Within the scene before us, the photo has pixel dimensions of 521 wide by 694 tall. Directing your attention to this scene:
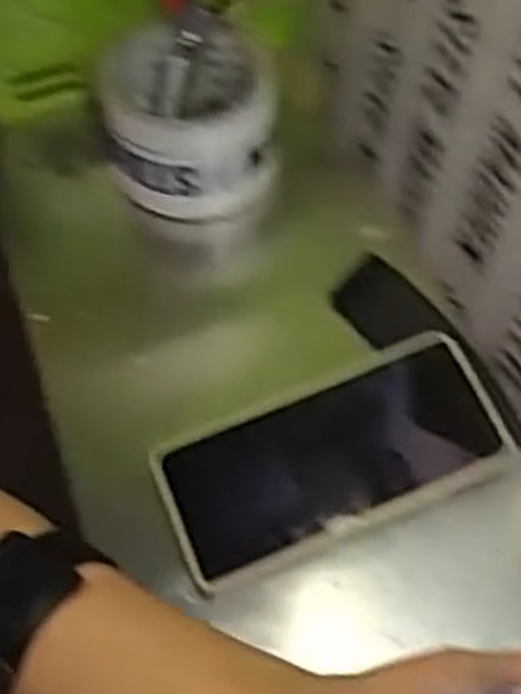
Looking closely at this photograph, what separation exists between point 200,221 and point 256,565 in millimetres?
220

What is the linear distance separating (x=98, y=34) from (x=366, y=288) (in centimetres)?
22.4

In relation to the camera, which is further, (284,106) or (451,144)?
(284,106)

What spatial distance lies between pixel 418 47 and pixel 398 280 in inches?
5.02

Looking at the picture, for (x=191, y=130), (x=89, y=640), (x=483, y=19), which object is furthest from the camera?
(x=191, y=130)

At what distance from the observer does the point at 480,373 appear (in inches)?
21.63

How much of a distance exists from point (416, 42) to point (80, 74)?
0.23 meters

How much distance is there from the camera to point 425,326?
1.848 feet

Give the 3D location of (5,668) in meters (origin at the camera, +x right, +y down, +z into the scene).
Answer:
(-0.091, 0.116, 0.398)

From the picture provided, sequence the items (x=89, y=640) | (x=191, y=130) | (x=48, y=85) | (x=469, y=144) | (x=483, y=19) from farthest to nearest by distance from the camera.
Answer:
(x=48, y=85), (x=191, y=130), (x=469, y=144), (x=483, y=19), (x=89, y=640)

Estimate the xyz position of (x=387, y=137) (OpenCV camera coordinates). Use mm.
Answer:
(75, -124, 613)

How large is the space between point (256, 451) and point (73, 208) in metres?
0.25

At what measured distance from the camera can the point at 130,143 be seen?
590mm

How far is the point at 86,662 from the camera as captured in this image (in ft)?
1.33

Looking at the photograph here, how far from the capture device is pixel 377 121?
620 millimetres

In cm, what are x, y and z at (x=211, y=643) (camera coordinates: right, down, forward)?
(-1.7, 10.9, 40.0)

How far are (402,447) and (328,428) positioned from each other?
3.9cm

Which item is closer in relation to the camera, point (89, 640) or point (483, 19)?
point (89, 640)

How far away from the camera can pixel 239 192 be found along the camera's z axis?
24.25 inches

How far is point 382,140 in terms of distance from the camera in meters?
0.62

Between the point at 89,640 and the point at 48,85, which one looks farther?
the point at 48,85

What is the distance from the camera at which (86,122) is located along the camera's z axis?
68.7cm

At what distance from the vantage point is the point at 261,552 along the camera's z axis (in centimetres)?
50.9
